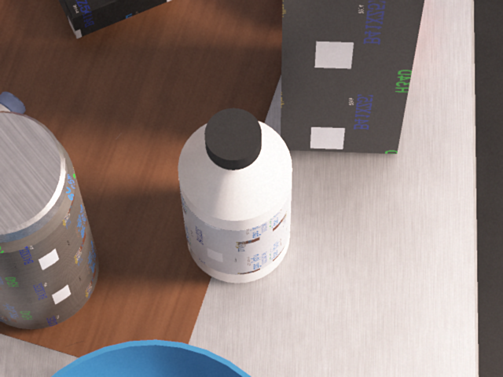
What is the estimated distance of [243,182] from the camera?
2.825ft

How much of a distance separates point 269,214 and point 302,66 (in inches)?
3.31

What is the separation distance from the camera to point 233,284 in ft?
3.177

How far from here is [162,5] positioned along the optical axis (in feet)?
3.417

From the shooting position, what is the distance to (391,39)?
33.95 inches

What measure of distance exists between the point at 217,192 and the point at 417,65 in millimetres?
215

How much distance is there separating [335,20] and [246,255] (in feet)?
0.512

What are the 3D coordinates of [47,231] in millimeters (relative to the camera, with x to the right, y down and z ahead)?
(-105, 22, 837)

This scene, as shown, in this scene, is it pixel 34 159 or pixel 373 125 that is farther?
pixel 373 125

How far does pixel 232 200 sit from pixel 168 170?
0.137 meters

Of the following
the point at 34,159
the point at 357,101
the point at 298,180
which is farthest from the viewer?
the point at 298,180

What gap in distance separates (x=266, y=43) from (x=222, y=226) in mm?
185

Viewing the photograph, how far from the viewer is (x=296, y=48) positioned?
876mm

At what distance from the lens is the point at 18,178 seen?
2.719 feet

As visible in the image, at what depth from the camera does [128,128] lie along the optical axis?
1.008 meters

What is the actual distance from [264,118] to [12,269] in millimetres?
221

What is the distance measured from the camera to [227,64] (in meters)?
1.025

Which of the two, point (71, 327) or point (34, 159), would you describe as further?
point (71, 327)

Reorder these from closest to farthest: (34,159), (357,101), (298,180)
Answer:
1. (34,159)
2. (357,101)
3. (298,180)

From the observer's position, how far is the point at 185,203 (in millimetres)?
896

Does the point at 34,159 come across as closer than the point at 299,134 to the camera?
Yes

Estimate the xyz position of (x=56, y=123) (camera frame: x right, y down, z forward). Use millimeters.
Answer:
(-121, -40, 1010)

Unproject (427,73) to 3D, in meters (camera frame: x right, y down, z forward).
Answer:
(0.111, -0.072, 1.022)
